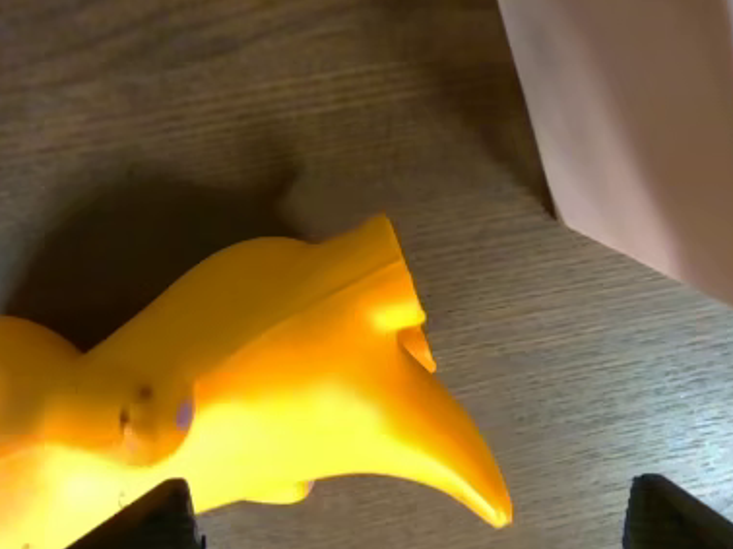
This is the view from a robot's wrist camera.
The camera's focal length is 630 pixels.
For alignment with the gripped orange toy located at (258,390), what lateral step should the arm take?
Left: 0.033 m
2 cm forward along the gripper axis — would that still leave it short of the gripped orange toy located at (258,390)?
Yep
